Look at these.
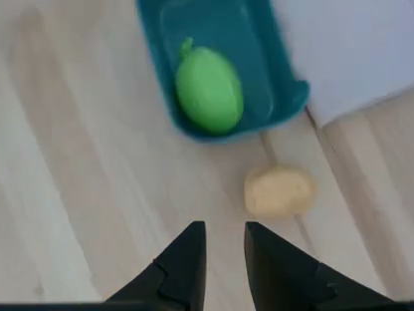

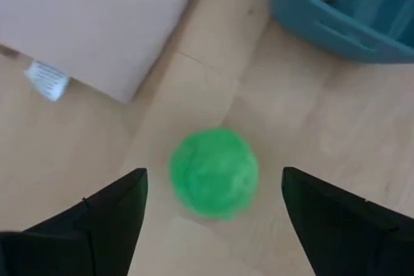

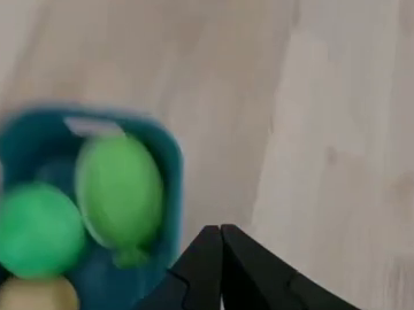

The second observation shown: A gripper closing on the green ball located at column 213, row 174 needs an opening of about 4.5 cm.
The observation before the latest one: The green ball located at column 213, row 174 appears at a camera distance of 11.9 cm.
